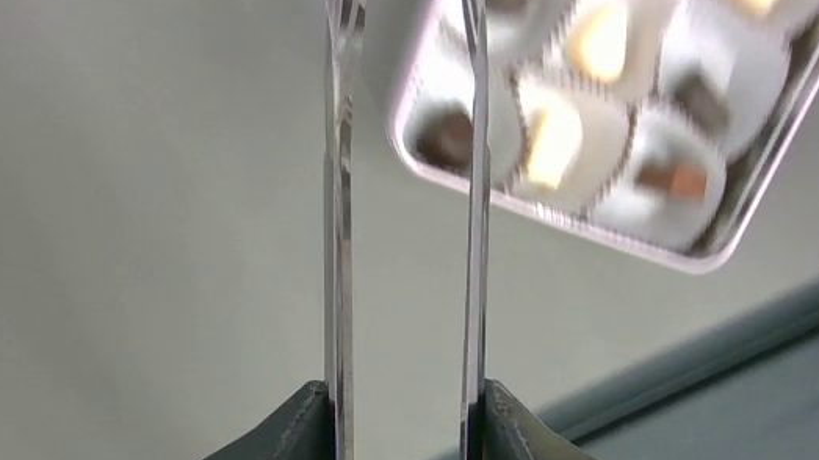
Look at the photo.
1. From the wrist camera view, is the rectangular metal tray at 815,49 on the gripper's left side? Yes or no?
no
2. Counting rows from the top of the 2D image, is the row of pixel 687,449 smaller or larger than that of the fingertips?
larger
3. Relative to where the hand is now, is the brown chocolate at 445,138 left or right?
right
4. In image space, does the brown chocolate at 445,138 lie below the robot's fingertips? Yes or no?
no
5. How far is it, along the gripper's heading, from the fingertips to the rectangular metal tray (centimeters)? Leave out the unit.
20.2
